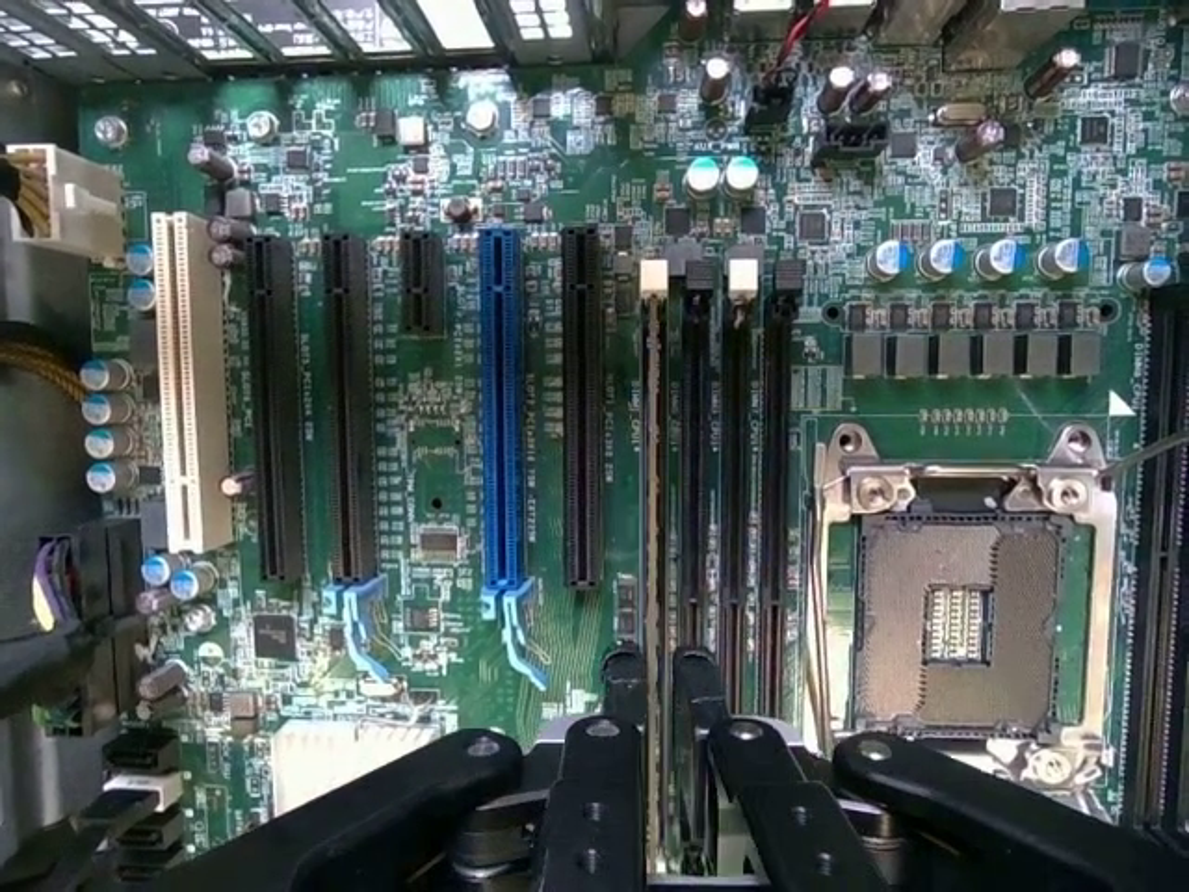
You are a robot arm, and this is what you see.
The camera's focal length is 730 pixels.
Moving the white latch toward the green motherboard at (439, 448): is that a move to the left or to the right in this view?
Left.
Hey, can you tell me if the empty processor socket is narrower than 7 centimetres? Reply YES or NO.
YES.
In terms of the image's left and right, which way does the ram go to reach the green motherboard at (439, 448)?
Left.
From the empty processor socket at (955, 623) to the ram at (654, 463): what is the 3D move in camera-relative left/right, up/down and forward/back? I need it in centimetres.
7.8 centimetres left, 4.1 centimetres up, 0.0 centimetres back.
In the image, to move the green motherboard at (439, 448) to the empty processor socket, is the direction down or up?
Down.
